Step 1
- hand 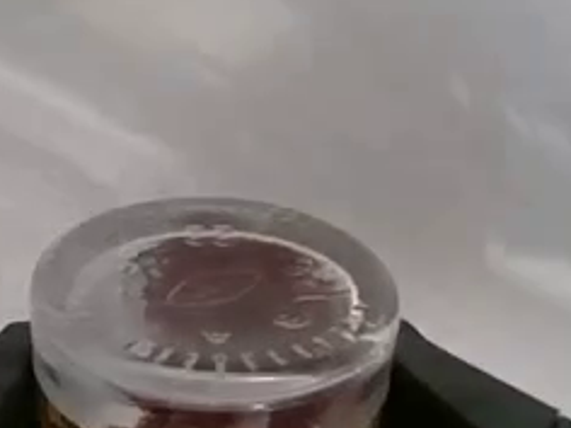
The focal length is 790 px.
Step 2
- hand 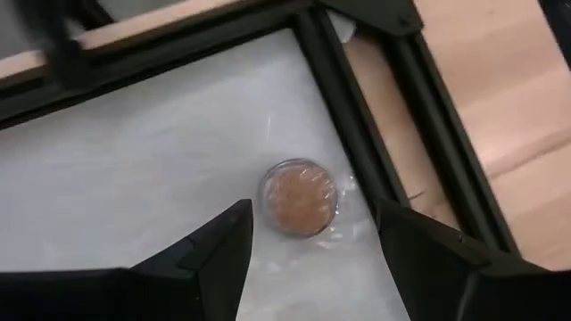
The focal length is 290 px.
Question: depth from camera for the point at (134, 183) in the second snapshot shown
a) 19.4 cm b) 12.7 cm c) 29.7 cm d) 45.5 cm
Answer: a

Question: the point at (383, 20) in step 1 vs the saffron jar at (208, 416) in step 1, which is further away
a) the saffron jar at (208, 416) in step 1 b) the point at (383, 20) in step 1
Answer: b

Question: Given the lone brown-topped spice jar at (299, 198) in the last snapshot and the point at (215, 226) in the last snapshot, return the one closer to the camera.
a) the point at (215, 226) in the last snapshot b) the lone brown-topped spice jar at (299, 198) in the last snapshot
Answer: a

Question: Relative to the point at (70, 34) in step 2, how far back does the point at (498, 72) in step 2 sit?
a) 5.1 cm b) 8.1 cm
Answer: a

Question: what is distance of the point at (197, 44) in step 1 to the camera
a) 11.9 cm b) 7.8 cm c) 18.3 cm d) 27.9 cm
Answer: c

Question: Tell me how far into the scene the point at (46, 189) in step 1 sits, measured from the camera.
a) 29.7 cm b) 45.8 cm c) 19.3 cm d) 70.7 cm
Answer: c

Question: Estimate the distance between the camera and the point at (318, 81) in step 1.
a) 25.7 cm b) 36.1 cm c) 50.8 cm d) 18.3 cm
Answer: d

